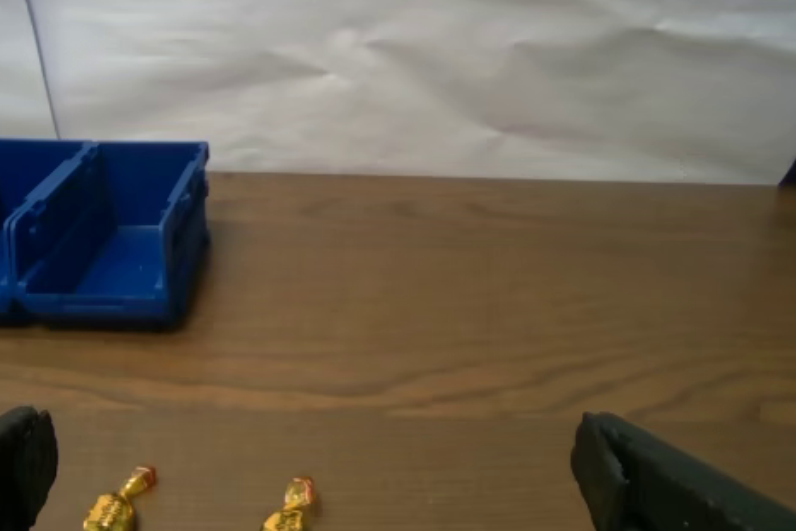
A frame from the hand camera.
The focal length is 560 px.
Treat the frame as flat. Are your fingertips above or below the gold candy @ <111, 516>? above
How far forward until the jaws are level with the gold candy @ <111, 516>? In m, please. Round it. 0.09
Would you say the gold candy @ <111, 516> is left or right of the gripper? left
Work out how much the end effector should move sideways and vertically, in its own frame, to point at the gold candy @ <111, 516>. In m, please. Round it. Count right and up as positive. [-0.10, -0.16]
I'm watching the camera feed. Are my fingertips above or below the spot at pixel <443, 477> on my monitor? above
